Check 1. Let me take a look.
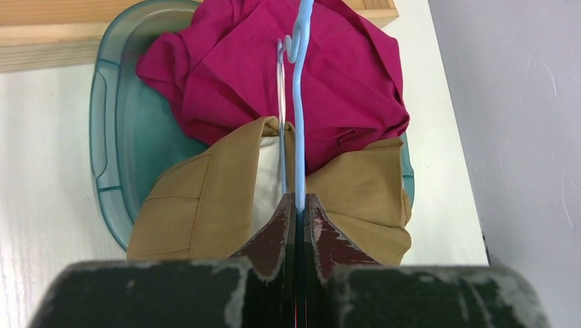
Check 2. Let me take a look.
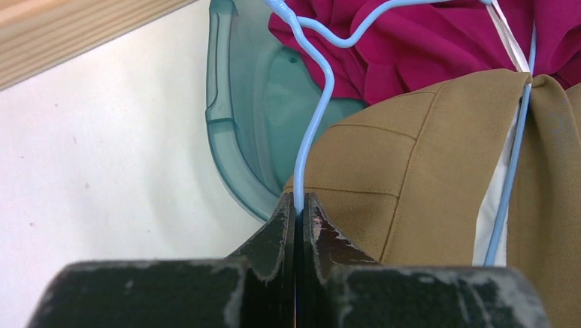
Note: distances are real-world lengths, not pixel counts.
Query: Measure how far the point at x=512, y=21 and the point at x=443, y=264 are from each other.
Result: 0.197 m
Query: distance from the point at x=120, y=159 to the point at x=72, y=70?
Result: 0.105 m
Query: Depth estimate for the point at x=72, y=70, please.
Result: 0.300 m
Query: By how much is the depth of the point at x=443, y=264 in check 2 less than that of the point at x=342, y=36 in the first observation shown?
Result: 0.226 m
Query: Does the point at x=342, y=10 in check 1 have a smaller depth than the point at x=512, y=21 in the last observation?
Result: no
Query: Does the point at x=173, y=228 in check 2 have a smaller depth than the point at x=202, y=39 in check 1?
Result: yes
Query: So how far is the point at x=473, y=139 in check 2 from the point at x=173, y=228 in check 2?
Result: 0.214 m
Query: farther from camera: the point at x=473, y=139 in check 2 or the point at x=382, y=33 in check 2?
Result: the point at x=382, y=33 in check 2
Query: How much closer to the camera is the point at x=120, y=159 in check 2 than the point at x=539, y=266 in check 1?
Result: 0.373 m
